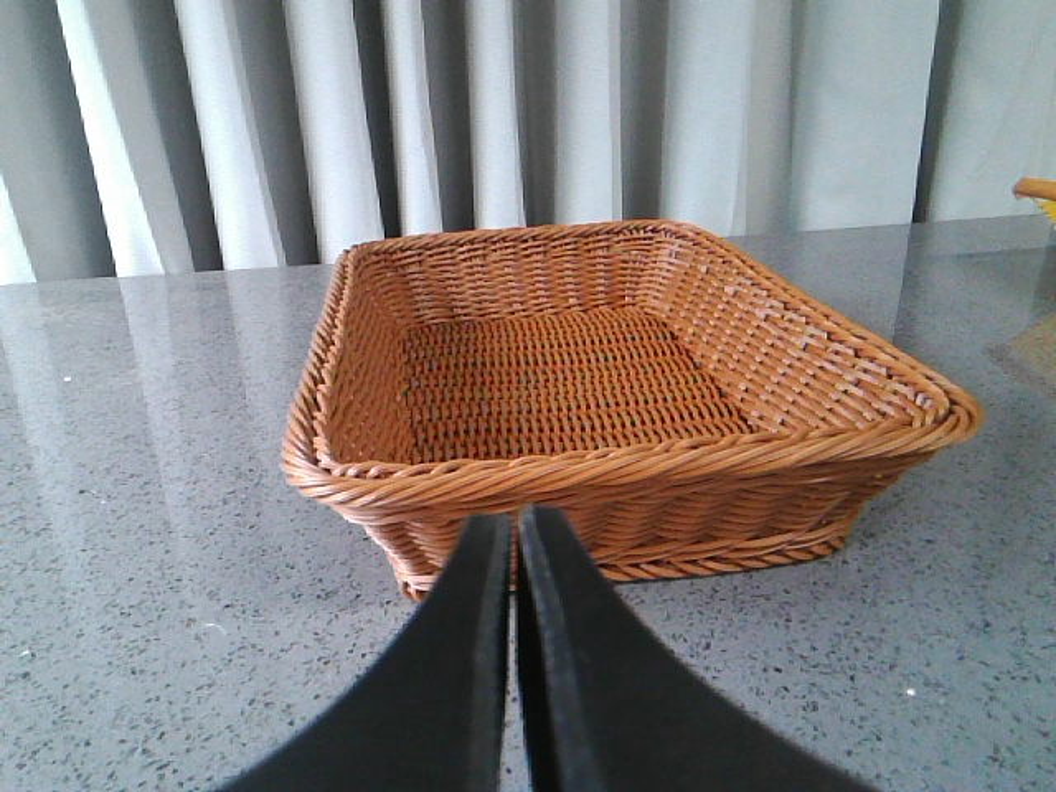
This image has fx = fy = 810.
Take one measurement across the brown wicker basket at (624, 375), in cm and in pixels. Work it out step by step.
Actual span ≈ 24.1 cm
Edge pixels: (290, 425), (941, 376)
Span in pixels = √((941 − 290)² + (425 − 376)²) = 653 px
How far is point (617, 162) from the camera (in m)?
0.751
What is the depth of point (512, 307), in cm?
55.5
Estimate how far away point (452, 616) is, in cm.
8.3
